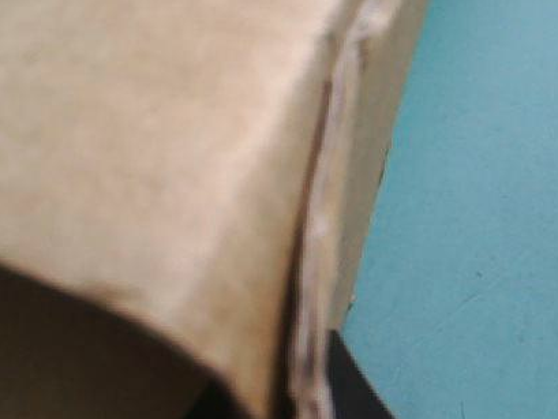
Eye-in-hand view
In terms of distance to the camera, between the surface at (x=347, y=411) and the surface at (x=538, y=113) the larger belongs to the surface at (x=538, y=113).
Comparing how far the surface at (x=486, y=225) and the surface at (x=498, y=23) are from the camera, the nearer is the surface at (x=486, y=225).
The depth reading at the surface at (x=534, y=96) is 11.9 in.
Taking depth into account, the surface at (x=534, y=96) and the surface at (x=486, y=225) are 3.0 in apart.
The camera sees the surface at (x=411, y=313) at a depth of 9.7 in.
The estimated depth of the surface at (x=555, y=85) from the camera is 12.1 in.
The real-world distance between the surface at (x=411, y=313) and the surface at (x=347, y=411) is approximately 6.3 in.
